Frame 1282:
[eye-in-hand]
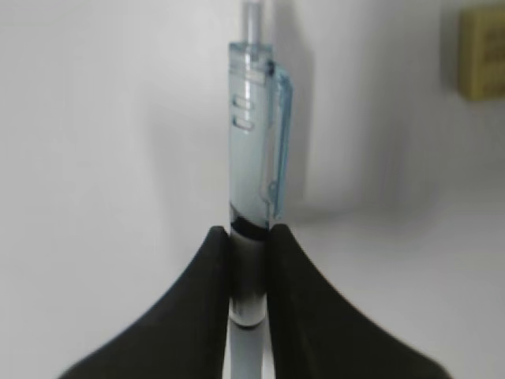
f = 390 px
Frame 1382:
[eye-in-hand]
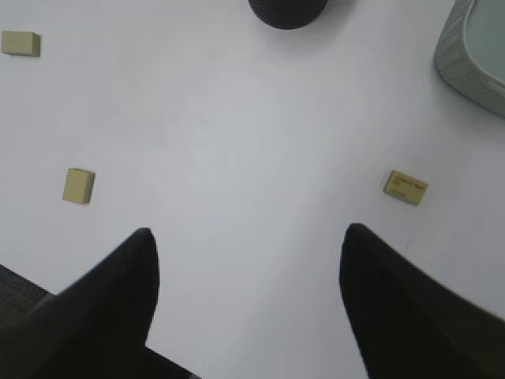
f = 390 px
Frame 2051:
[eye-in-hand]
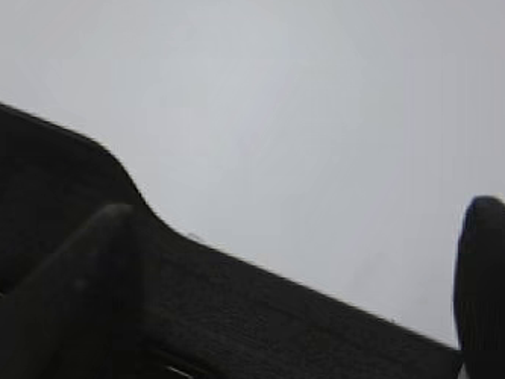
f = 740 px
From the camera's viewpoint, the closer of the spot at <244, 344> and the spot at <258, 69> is the spot at <258, 69>.
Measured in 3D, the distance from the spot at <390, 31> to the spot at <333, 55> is twenty-nine millimetres.
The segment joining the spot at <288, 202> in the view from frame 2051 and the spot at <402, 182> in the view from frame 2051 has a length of forty-nine millimetres.
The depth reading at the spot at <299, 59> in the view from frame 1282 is one hundred nine millimetres.
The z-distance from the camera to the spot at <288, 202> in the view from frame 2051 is three hundred nineteen millimetres.
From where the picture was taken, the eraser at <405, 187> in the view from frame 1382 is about three hundred forty-seven millimetres away.
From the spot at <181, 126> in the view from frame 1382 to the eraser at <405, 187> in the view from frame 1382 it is two hundred fourteen millimetres.
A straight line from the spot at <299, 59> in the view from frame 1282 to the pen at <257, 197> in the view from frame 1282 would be forty-one millimetres long.
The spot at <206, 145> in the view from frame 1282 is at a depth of one hundred twenty-six millimetres.
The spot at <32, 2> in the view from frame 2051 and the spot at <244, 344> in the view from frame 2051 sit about seven hundred twenty millimetres from each other.
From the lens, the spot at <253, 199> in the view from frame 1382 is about three hundred seventy millimetres away.
